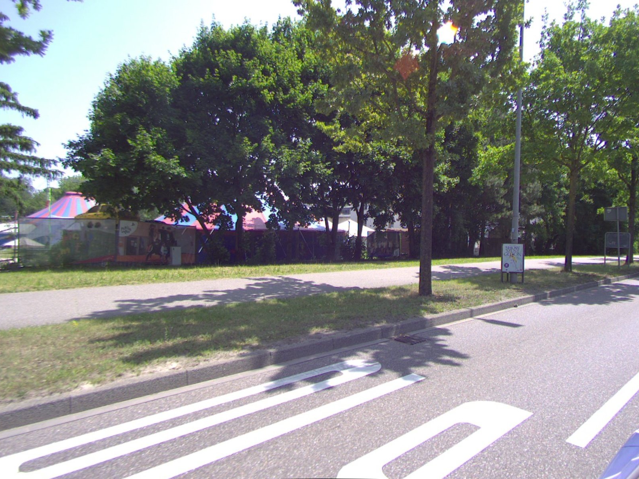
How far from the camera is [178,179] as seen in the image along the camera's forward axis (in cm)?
1534

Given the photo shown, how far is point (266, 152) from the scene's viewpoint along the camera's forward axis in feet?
52.0

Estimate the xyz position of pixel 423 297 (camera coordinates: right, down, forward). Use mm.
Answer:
(2233, 1209, 8472)

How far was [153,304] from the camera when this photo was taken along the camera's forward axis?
7.26m

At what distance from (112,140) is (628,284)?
19347mm

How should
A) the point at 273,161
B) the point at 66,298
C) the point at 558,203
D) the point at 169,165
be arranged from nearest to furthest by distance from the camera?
1. the point at 66,298
2. the point at 169,165
3. the point at 273,161
4. the point at 558,203

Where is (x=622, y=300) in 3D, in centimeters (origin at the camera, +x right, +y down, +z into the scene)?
(756, 146, 970)

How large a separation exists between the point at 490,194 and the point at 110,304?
27.3m

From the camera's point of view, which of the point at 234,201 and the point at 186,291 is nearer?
the point at 186,291

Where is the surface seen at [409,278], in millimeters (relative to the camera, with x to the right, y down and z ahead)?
(2774, 1157, 12048)

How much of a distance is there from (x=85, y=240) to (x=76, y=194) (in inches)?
72.4

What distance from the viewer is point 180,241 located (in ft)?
62.1

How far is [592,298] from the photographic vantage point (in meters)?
9.95

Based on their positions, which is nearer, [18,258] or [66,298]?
[66,298]

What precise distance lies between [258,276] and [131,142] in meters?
8.00

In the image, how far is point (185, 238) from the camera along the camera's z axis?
1912 cm

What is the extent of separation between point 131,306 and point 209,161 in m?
10.3

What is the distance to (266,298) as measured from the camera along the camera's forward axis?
8.01 metres

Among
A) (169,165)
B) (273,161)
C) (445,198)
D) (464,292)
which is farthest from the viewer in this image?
(445,198)

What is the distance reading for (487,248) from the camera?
36.2 m

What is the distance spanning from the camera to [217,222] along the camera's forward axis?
17420 millimetres

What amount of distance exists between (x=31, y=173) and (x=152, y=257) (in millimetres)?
5942

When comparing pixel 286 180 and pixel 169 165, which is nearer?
pixel 169 165
